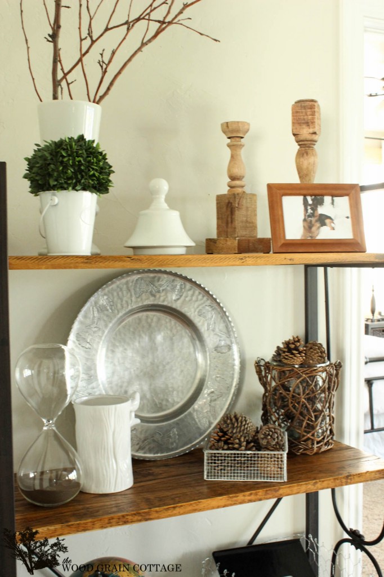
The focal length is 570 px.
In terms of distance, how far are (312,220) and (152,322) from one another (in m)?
0.39

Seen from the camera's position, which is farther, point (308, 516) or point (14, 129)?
point (308, 516)

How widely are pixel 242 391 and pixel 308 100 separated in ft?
2.16

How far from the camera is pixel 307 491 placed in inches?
42.6

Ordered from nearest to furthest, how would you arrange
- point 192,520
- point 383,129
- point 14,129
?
point 14,129
point 192,520
point 383,129

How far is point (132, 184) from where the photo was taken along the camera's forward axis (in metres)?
1.20

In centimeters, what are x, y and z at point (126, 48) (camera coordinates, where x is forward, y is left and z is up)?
(118, 13, 50)

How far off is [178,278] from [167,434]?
33 cm

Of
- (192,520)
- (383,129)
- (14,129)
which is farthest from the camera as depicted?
(383,129)

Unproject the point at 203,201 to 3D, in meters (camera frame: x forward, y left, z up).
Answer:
(1.27, -0.03, 0.19)

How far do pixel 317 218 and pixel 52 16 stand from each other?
0.67 m

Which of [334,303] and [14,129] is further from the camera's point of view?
[334,303]

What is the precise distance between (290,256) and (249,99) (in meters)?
0.42

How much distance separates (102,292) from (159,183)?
0.82 ft

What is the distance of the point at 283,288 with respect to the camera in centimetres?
137

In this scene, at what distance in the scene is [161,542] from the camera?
4.17 feet

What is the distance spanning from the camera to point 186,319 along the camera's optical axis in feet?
4.05

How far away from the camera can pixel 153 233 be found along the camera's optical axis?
1060 mm

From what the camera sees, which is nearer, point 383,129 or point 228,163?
point 228,163

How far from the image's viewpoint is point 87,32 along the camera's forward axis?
1.14m

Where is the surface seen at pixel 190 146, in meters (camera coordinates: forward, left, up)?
(1.25, 0.00, 0.31)

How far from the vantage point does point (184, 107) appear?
49.0 inches

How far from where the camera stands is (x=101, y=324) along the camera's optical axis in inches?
45.6
